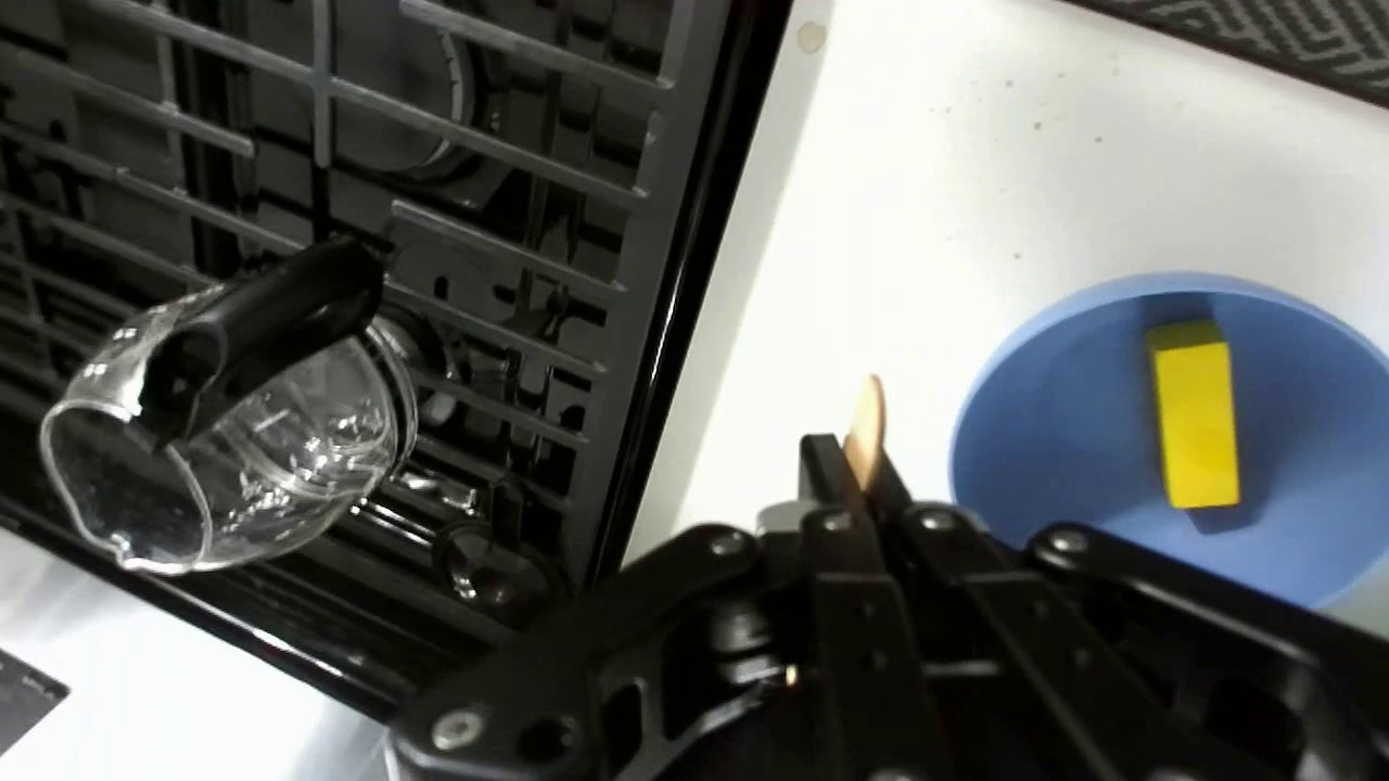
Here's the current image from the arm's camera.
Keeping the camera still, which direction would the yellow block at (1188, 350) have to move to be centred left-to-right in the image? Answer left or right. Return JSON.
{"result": "left"}
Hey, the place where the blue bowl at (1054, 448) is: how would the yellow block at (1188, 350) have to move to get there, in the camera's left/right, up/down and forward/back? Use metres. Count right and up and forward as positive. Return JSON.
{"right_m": -0.031, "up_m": -0.046, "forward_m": 0.060}
